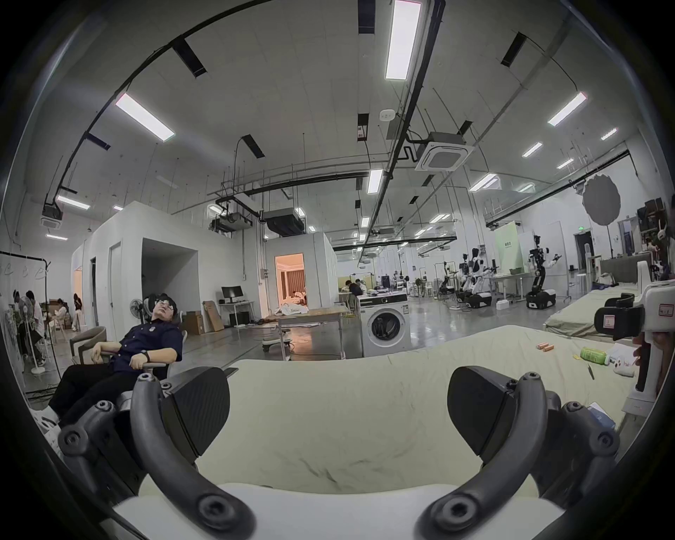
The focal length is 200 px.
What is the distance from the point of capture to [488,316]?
10.932 ft

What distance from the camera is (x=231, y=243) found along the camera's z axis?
21.302 feet

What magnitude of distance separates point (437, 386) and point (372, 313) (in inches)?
64.34

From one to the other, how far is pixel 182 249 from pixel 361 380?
5.741 meters

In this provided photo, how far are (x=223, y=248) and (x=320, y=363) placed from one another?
6354 mm

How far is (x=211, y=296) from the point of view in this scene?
5.160m

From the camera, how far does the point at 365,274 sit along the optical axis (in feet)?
29.212

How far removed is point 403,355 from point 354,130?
599.2 centimetres

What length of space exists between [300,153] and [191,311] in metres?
5.906

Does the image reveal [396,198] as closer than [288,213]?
No

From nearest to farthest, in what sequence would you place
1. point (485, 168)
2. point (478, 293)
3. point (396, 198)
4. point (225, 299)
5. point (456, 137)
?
1. point (456, 137)
2. point (478, 293)
3. point (225, 299)
4. point (485, 168)
5. point (396, 198)

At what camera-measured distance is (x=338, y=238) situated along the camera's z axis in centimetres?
979.0

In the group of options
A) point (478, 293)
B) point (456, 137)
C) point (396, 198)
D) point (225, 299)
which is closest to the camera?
point (456, 137)

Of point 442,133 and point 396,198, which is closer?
point 442,133

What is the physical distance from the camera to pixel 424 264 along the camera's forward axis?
8.758 m

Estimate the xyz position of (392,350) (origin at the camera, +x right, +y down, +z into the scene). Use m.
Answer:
(0.660, 0.977, 2.245)

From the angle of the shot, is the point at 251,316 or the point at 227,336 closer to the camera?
the point at 227,336

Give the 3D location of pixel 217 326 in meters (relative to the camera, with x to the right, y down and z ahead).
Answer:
(-3.464, 1.611, 4.921)

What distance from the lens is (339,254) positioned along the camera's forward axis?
9220 millimetres

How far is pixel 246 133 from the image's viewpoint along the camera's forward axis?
4345 millimetres

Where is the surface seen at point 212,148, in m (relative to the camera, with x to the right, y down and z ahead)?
(-3.829, -3.705, 4.535)

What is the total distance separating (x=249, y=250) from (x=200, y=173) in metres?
3.515

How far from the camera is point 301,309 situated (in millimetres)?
2448
